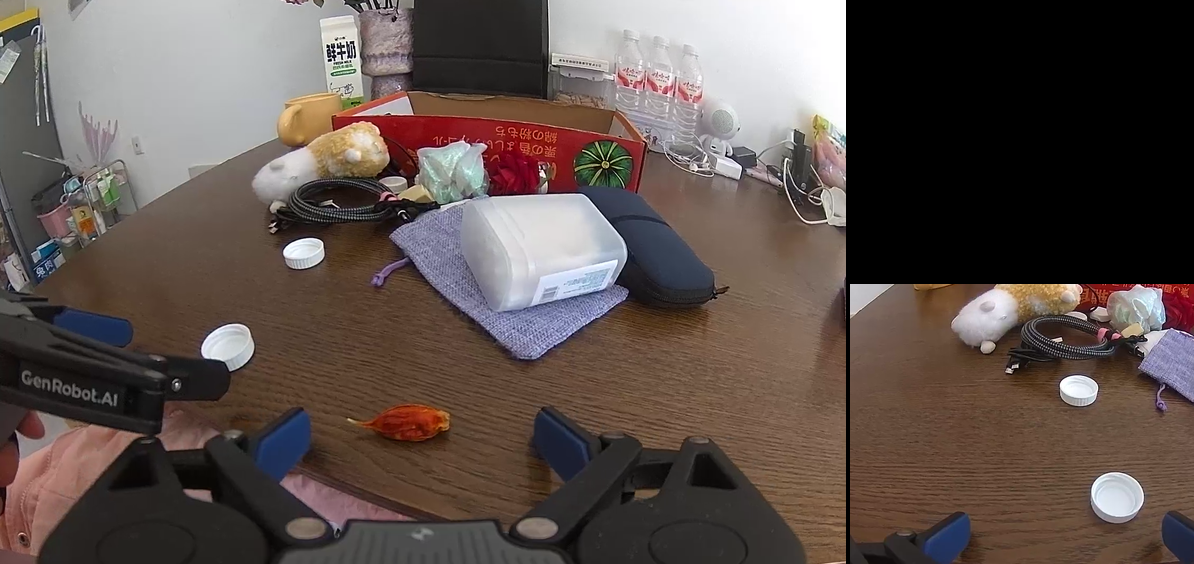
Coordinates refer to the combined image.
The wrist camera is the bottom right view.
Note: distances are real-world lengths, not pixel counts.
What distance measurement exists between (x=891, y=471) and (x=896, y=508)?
1.20 inches

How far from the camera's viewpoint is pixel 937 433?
0.216m

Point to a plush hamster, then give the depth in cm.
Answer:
(1015, 304), 29.5 cm

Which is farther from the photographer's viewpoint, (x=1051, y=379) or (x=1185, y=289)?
(x=1185, y=289)

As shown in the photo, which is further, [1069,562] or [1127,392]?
[1127,392]

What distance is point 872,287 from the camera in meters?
0.833

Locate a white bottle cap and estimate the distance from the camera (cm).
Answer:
[1117, 497], 16.0 cm

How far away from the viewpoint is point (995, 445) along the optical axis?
20.5 centimetres

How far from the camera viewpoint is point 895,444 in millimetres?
211

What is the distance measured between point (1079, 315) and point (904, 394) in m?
0.214

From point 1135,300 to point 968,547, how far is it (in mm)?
267

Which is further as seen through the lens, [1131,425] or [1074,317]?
[1074,317]

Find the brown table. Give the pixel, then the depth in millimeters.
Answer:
[905, 428], 222 millimeters

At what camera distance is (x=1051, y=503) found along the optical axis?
0.169m

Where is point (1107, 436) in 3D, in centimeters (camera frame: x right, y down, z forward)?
(5.9, 0.9, 20.5)

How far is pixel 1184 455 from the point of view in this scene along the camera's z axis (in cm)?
18.8

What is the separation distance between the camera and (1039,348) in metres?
0.246

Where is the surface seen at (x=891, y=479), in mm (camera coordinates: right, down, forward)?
(-88, 36, 187)

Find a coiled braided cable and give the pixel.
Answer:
(1068, 337)

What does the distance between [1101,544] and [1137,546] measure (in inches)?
0.79

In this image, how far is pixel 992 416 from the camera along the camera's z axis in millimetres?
226

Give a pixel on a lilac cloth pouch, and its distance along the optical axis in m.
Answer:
(1180, 365), 0.248 m
